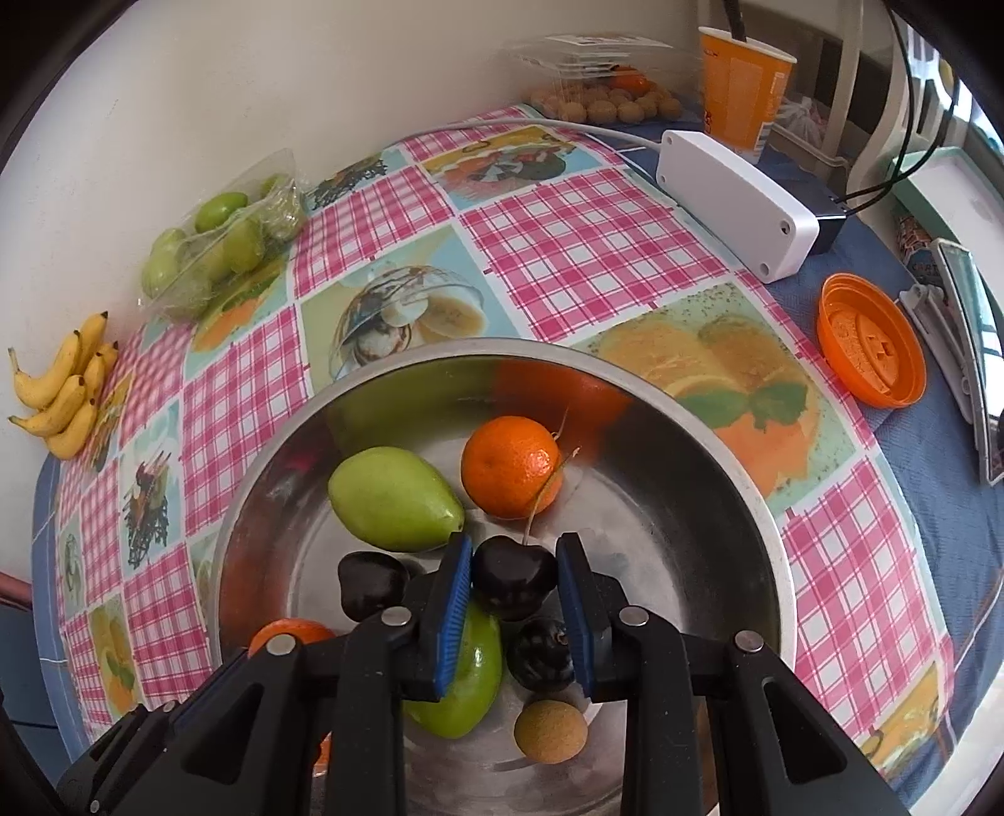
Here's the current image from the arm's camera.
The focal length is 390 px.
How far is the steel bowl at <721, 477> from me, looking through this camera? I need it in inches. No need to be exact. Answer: 4 inches
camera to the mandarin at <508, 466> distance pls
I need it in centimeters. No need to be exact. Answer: 13 centimeters
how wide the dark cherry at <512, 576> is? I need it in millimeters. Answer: 26 millimeters
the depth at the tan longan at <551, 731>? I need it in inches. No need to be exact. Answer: 4 inches
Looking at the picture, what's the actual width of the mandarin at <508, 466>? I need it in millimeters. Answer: 35 millimeters
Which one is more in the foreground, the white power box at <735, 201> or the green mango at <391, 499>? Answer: the green mango
